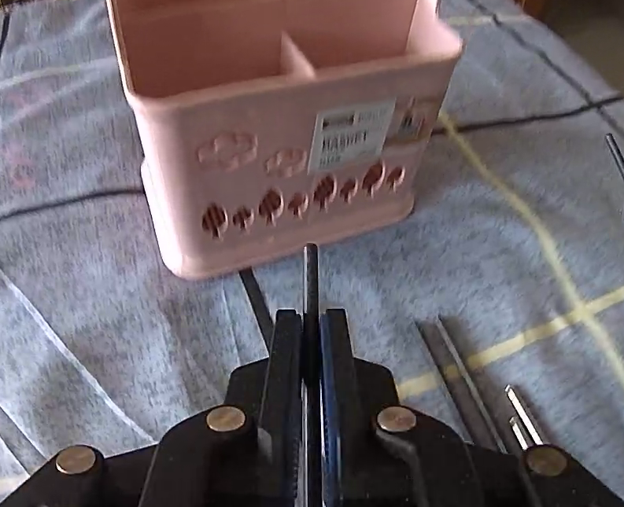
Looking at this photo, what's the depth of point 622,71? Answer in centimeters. 186.4 centimeters.
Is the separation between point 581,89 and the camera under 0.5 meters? Yes.
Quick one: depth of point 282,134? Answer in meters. 0.191 meters.
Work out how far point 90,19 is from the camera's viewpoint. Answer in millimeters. 377 millimeters.
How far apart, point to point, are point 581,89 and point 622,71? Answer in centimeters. 207.2 centimeters.
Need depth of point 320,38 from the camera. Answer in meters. 0.208 meters.
